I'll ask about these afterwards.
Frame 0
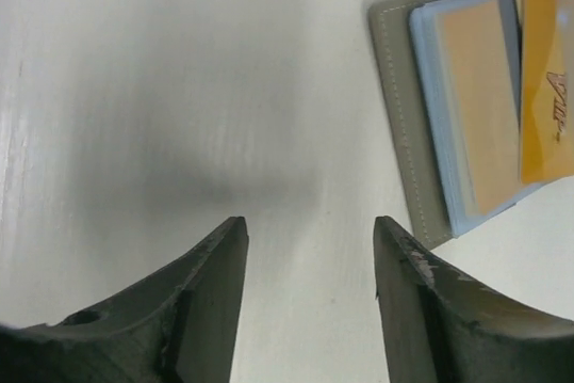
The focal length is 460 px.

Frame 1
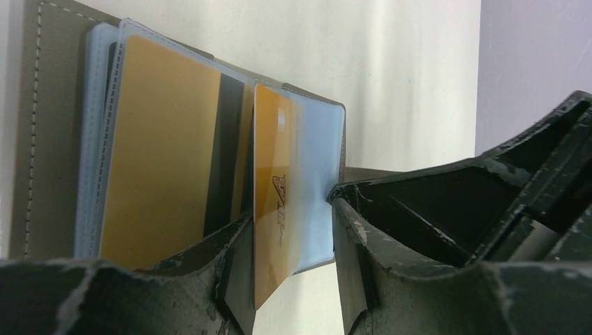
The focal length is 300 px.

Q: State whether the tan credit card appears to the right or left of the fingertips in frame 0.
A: right
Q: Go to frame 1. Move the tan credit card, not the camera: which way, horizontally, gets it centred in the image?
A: right
